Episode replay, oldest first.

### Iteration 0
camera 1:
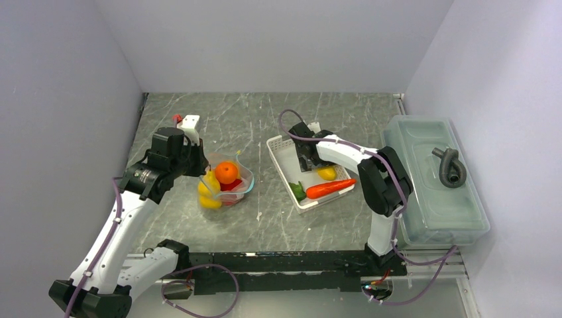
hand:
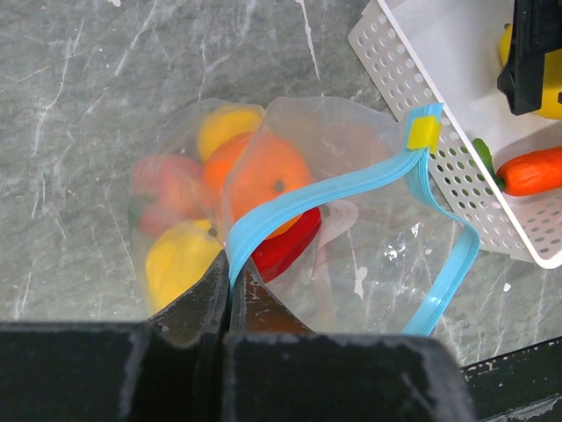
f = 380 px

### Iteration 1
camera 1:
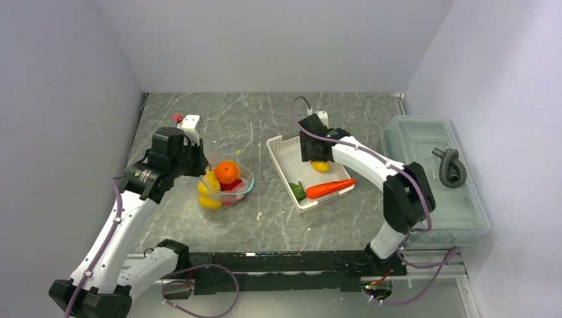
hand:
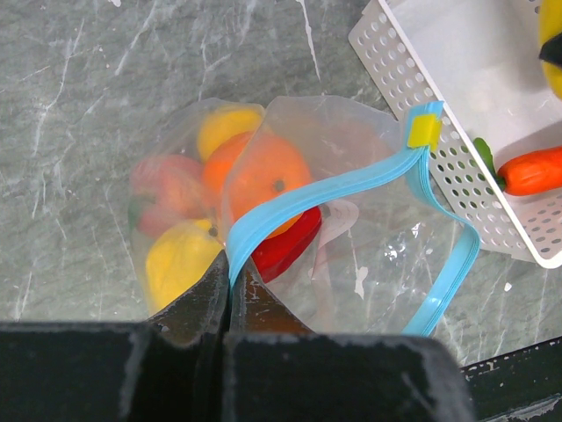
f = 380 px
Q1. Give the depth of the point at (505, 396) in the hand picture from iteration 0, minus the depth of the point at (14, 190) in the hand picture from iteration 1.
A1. 12.0 cm

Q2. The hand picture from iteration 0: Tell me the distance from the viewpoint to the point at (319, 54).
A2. 38.8 cm

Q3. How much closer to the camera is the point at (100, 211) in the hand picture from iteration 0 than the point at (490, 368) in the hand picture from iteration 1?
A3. 9.8 cm

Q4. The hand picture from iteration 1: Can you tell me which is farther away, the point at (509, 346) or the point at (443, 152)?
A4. the point at (509, 346)

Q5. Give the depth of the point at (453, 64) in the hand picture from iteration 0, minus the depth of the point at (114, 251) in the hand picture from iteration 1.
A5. 8.4 cm

